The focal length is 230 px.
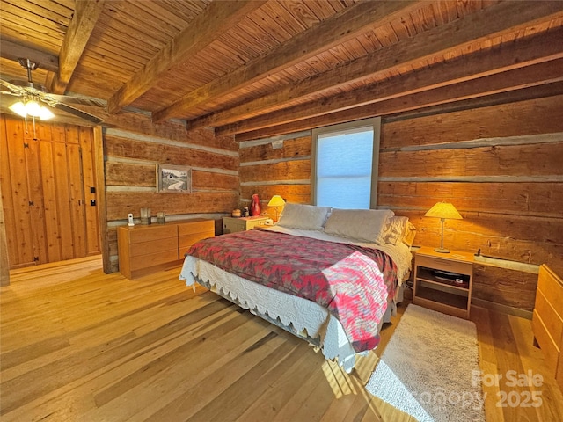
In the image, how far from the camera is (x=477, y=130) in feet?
8.26

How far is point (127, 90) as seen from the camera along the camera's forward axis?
8.75 ft

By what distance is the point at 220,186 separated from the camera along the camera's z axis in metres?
4.71

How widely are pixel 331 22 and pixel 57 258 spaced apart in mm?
5255

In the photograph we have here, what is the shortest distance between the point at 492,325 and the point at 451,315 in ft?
1.04

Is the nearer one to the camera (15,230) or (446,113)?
(446,113)

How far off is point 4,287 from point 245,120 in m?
3.98

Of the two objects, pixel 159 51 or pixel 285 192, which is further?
pixel 285 192

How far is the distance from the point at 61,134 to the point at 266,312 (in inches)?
181

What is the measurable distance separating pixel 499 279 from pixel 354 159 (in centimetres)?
219

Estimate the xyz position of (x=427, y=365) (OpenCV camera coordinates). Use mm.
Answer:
(1084, 1150, 1714)

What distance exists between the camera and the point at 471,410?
1362 mm

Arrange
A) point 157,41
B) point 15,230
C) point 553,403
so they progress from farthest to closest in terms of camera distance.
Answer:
point 15,230, point 157,41, point 553,403

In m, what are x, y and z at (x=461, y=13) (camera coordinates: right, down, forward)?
(1.17, -1.29, 1.50)

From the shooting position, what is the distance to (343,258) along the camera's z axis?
2027mm

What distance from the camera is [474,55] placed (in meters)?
1.89

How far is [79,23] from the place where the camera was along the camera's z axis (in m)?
1.59

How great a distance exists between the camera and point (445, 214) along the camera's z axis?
244 cm

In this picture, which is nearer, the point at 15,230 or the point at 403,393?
the point at 403,393

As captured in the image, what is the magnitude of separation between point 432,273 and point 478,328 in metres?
0.62

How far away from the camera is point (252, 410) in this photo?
1.36m

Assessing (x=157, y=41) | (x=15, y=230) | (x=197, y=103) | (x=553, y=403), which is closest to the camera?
(x=553, y=403)

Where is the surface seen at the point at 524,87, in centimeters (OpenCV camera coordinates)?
(230, -117, 218)
